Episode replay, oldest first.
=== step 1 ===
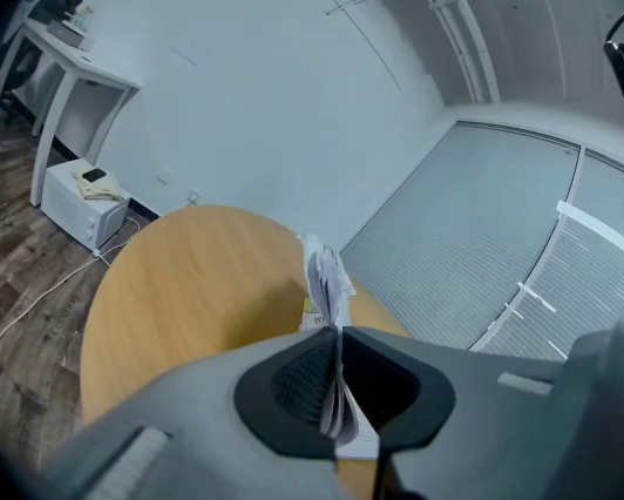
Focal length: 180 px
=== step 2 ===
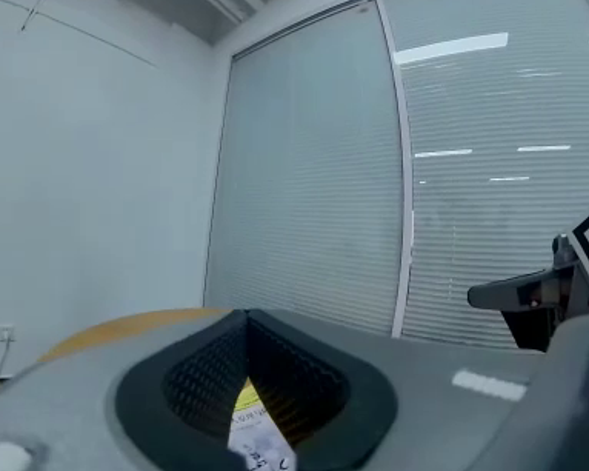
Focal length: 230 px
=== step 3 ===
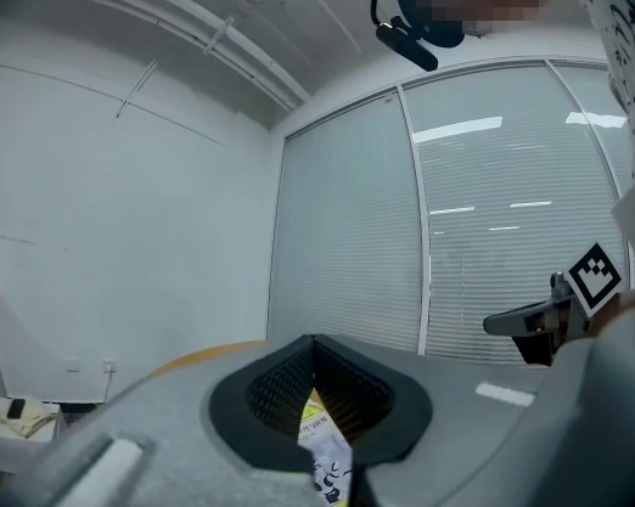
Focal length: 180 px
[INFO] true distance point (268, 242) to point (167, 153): 41.7 inches
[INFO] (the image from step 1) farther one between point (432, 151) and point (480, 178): Point (432, 151)
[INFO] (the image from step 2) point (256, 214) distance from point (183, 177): 25.5 inches
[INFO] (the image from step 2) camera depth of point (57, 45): 23.3 inches
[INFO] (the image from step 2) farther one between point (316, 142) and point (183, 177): Point (183, 177)
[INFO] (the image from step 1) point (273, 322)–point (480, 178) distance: 54.3 inches
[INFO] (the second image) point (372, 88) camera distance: 36.6 inches
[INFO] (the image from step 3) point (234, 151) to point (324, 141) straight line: 33.1 inches
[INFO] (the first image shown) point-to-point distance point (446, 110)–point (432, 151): 28.1 inches
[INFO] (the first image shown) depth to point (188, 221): 11.1 inches
